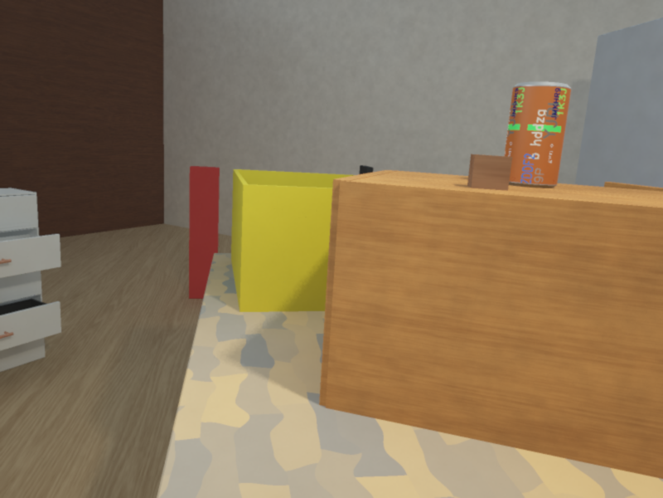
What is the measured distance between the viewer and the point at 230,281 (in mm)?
1080

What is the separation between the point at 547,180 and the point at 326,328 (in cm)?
31.6

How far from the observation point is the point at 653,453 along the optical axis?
49.8 centimetres

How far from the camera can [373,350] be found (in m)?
0.563

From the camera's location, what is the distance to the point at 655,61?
2.019 metres

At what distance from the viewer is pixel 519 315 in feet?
1.679

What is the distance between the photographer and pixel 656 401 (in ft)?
1.604

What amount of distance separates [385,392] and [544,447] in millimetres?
169

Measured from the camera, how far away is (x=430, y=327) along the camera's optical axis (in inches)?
21.26

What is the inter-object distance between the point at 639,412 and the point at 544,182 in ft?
0.882

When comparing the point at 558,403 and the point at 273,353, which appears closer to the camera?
the point at 558,403

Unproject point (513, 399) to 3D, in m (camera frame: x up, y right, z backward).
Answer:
(-0.153, 0.186, -0.528)

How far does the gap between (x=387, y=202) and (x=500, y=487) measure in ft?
0.942

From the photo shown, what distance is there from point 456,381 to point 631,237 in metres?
0.218

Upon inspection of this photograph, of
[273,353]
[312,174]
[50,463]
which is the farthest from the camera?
[50,463]

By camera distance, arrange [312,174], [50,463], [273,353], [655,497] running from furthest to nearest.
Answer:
[50,463]
[312,174]
[273,353]
[655,497]

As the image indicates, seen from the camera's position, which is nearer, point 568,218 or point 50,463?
point 568,218

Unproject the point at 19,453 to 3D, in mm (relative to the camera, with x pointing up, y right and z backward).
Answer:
(-591, -903, -1498)

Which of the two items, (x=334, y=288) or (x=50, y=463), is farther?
(x=50, y=463)

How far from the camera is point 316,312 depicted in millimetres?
920

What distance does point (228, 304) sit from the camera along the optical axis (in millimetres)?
935

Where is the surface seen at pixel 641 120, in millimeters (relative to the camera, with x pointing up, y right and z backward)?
(516, 1248, -2087)

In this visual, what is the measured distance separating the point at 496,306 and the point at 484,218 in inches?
3.51
